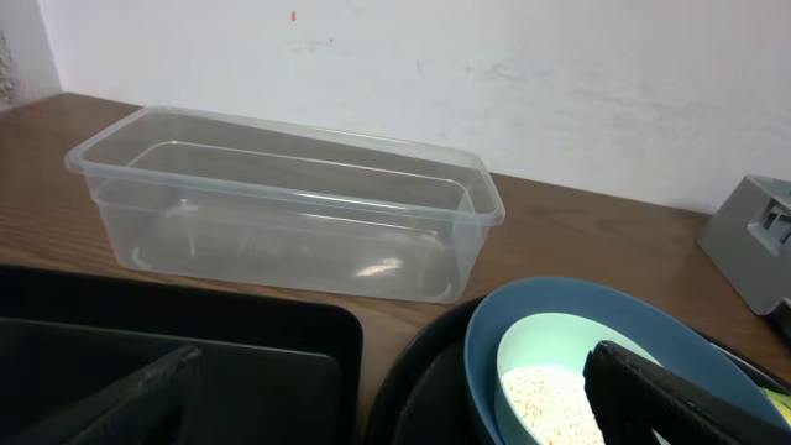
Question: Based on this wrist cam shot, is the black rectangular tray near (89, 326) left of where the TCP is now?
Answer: Yes.

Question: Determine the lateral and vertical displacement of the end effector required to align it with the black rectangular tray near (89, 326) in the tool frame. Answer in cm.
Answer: Left by 21.1 cm / down by 11.1 cm.

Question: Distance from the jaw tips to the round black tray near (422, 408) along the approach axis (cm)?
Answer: Roughly 11.2 cm.

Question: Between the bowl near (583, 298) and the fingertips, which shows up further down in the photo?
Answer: The fingertips.

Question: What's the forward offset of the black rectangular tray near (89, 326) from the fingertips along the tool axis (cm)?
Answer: Roughly 14.2 cm.

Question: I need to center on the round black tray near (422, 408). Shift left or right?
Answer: Right.

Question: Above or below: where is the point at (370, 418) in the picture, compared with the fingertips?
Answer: Below.

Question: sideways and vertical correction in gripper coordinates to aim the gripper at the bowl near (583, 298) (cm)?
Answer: Right by 15.0 cm / down by 12.4 cm.

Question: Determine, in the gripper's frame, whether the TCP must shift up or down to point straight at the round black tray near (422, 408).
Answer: Down.

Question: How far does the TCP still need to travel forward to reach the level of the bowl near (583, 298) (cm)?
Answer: Roughly 19.2 cm.

